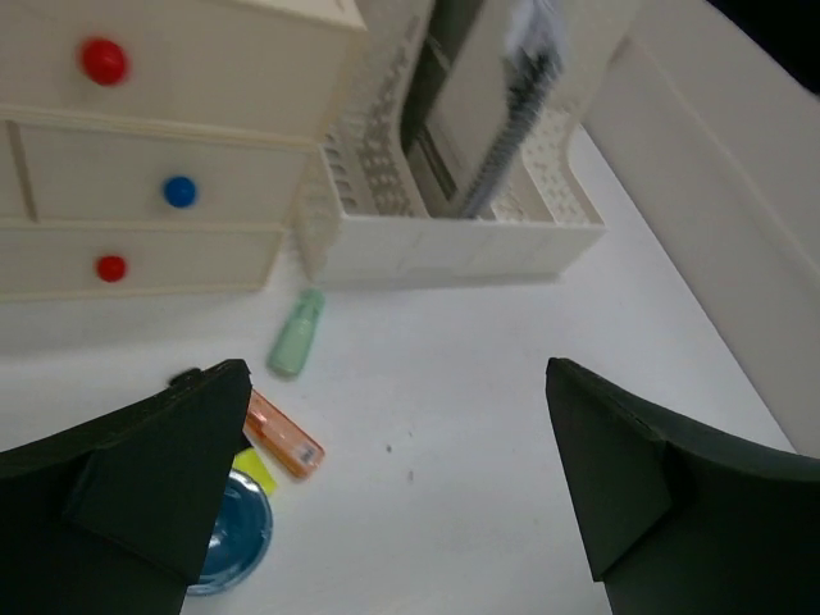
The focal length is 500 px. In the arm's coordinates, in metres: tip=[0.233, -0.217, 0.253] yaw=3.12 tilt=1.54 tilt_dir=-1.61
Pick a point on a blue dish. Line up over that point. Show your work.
Blue dish: at (229, 532)
Going straight down, the gripper lands at: (267, 514)
Gap right in the picture ≈ -0.019 m
Gap up in the picture ≈ -0.011 m
Picture right, in the arm's axes = (cos(yaw), sin(yaw)) = (cos(3.12), sin(3.12)) = (-1.000, 0.022)
Picture up, in the arm's axes = (-sin(yaw), cos(yaw)) = (-0.022, -1.000)
Move = gap right · picture right + gap up · picture up = -0.019 · (-1.000, 0.022) + (-0.011) · (-0.022, -1.000) = (0.019, 0.011) m
Target = tip + move = (0.233, -0.217) + (0.019, 0.011) = (0.252, -0.206) m
Length of the move = √(0.019² + 0.011²) = 0.022 m
Lined up already (within 0.02 m)? 0.022 ≥ 0.02, so no
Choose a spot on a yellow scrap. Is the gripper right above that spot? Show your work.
Yellow scrap: at (258, 464)
Going straight down, the gripper lands at: (267, 514)
Gap right in the picture ≈ -0.002 m
Gap up in the picture ≈ 0.046 m
Picture right, in the arm's axes = (cos(yaw), sin(yaw)) = (cos(3.12), sin(3.12)) = (-1.000, 0.022)
Picture up, in the arm's axes = (-sin(yaw), cos(yaw)) = (-0.022, -1.000)
Move = gap right · picture right + gap up · picture up = -0.002 · (-1.000, 0.022) + 0.046 · (-0.022, -1.000) = (0.001, -0.046) m
Target = tip + move = (0.233, -0.217) + (0.001, -0.046) = (0.234, -0.263) m
Length of the move = √(0.001² + (-0.046)²) = 0.046 m
Lined up (within 0.02 m)? 0.046 ≥ 0.02, so no
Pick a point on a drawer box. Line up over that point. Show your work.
Drawer box: at (153, 191)
Going straight down, the gripper lands at: (267, 514)
Gap right in the picture ≈ -0.106 m
Gap up in the picture ≈ 0.161 m
Picture right, in the arm's axes = (cos(yaw), sin(yaw)) = (cos(3.12), sin(3.12)) = (-1.000, 0.022)
Picture up, in the arm's axes = (-sin(yaw), cos(yaw)) = (-0.022, -1.000)
Move = gap right · picture right + gap up · picture up = -0.106 · (-1.000, 0.022) + 0.161 · (-0.022, -1.000) = (0.102, -0.163) m
Target = tip + move = (0.233, -0.217) + (0.102, -0.163) = (0.335, -0.380) m
Length of the move = √(0.102² + (-0.163)²) = 0.192 m
Lined up already (within 0.02 m)? 0.192 ≥ 0.02, so no
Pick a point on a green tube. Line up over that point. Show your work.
Green tube: at (296, 332)
Going straight down, the gripper lands at: (267, 514)
Gap right in the picture ≈ 0.010 m
Gap up in the picture ≈ 0.157 m
Picture right, in the arm's axes = (cos(yaw), sin(yaw)) = (cos(3.12), sin(3.12)) = (-1.000, 0.022)
Picture up, in the arm's axes = (-sin(yaw), cos(yaw)) = (-0.022, -1.000)
Move = gap right · picture right + gap up · picture up = 0.010 · (-1.000, 0.022) + 0.157 · (-0.022, -1.000) = (-0.013, -0.157) m
Target = tip + move = (0.233, -0.217) + (-0.013, -0.157) = (0.220, -0.374) m
Length of the move = √((-0.013)² + (-0.157)²) = 0.158 m
Lined up already (within 0.02 m)? 0.158 ≥ 0.02, so no
